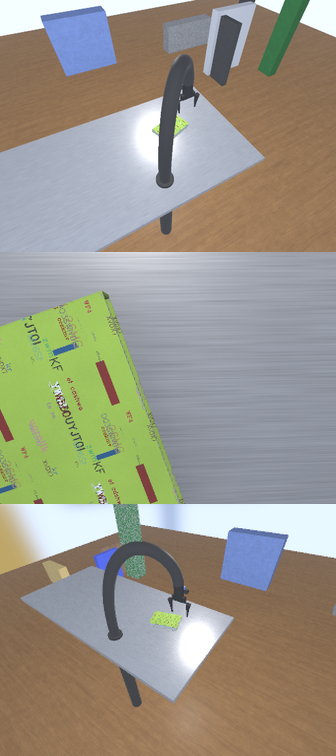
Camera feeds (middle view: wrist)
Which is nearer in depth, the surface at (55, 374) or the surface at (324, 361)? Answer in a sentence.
Checking the surface at (55, 374) against the surface at (324, 361), the one with less depth is the surface at (55, 374).

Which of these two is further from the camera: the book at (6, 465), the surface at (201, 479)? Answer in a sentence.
Seen from the camera, of the book at (6, 465) and the surface at (201, 479) the further one is the surface at (201, 479).

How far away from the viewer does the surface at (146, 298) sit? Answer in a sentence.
The camera sees the surface at (146, 298) at a depth of 20.9 cm.

